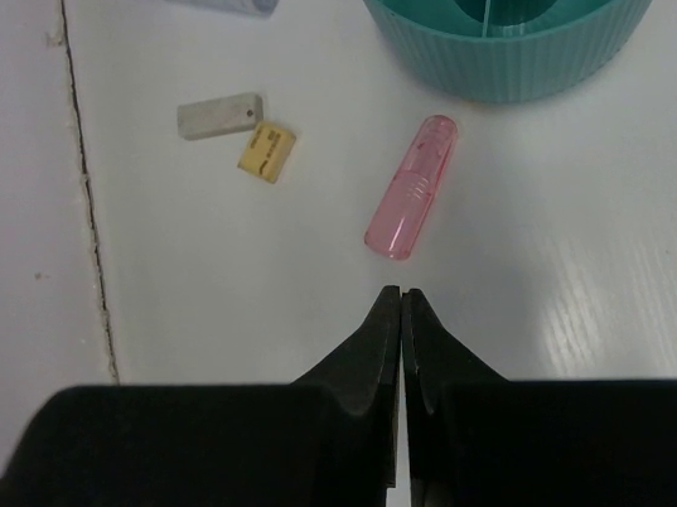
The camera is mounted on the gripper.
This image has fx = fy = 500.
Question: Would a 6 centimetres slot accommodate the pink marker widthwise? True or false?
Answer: True.

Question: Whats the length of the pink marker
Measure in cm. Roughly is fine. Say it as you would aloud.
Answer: Eight centimetres.

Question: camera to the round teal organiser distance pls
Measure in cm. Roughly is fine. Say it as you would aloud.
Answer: Twenty-five centimetres.

